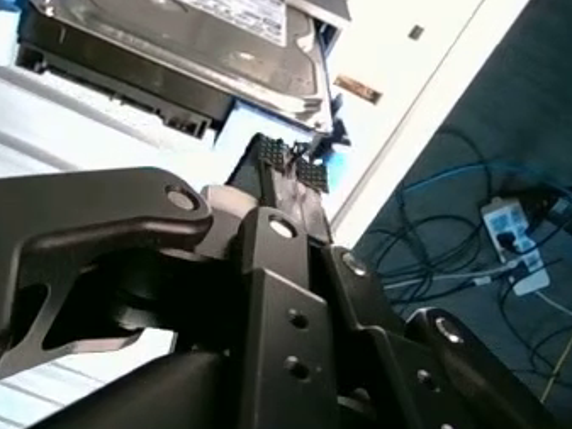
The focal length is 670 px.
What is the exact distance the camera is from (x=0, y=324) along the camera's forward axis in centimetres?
7.1

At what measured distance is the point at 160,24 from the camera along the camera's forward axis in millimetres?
213

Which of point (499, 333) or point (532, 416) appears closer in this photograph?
point (532, 416)

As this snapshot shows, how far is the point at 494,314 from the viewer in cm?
147.5

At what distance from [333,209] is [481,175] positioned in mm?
964

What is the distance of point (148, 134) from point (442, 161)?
98.8cm

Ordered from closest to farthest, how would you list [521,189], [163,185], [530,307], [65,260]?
[65,260], [163,185], [521,189], [530,307]

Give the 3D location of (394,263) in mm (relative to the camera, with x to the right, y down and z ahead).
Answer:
(224, 103, 1415)

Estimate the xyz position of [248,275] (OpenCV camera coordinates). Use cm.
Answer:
(-0.6, 0.9, 10.2)

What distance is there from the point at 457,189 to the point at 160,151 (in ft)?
3.35

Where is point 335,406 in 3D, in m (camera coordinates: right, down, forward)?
(0.006, 0.023, 0.082)

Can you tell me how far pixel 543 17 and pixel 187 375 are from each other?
1213 mm

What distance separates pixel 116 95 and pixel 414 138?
0.22 metres

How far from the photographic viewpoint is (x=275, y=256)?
0.372 feet

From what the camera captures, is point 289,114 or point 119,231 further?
point 289,114

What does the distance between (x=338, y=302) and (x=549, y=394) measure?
1647mm

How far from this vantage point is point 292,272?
114 millimetres

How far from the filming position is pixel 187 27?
22.1 cm

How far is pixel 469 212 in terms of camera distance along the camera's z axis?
4.429 ft

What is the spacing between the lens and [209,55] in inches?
8.31

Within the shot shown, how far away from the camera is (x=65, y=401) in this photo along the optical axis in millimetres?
496

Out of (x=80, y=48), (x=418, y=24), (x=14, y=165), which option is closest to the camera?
(x=80, y=48)
